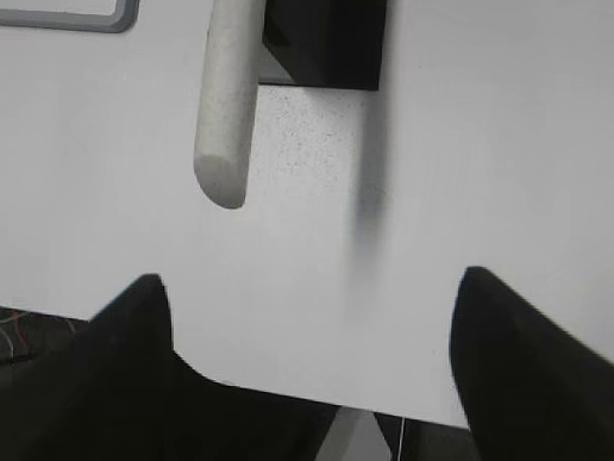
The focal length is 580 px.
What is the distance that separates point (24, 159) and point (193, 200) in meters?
0.124

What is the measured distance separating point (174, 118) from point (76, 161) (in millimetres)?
73

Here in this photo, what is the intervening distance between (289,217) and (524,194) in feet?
0.444

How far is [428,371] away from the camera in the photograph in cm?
33.6

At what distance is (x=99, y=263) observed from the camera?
1.254 feet

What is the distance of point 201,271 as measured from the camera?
14.42 inches

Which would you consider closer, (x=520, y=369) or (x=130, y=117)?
(x=520, y=369)

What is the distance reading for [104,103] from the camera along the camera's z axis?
0.382 meters

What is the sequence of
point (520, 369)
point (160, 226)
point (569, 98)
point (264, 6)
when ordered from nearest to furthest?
1. point (520, 369)
2. point (264, 6)
3. point (569, 98)
4. point (160, 226)

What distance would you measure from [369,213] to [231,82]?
0.514 feet

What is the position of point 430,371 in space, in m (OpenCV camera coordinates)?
(0.070, 0.079, 0.336)

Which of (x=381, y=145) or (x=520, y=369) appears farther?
(x=381, y=145)

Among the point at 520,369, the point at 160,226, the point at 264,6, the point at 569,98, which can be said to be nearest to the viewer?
the point at 520,369

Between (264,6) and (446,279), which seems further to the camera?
(446,279)

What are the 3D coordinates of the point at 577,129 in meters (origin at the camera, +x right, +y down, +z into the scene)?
(0.148, -0.055, 0.316)

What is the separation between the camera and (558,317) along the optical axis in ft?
1.048

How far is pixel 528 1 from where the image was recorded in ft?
1.056

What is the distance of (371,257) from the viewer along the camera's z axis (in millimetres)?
342

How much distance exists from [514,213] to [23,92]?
0.326 meters

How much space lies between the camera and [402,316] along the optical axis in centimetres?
33.9

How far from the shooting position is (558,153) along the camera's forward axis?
318 millimetres

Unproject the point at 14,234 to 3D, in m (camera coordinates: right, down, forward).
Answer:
(-0.194, 0.002, 0.396)

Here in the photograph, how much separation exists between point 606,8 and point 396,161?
0.140 metres
